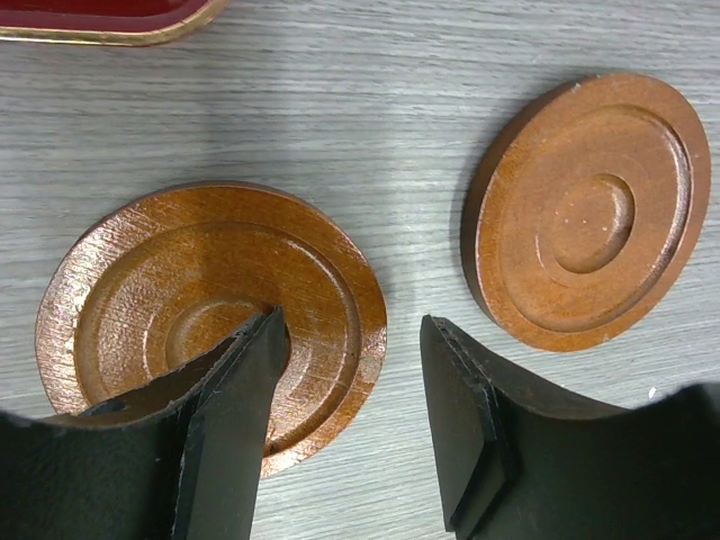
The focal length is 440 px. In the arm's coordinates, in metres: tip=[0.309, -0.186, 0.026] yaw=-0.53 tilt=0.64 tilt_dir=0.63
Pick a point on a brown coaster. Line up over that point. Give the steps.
Brown coaster: at (170, 304)
Where the gripper would land: (348, 322)
Error right in the picture ≈ -0.057 m
Error up in the picture ≈ 0.012 m
Picture right, in the arm's axes = (cos(yaw), sin(yaw)) = (cos(-0.53), sin(-0.53)) = (0.863, -0.506)
Picture up, in the arm's axes = (-sin(yaw), cos(yaw)) = (0.506, 0.863)
Move = error right × picture right + error up × picture up = -0.057 × (0.863, -0.506) + 0.012 × (0.506, 0.863) = (-0.043, 0.039) m
Target = tip + move = (0.309, -0.186) + (-0.043, 0.039) = (0.266, -0.147) m
Distance to move = √((-0.043)² + 0.039²) = 0.058 m
Already lined up (within 0.02 m)? 0.058 ≥ 0.02, so no
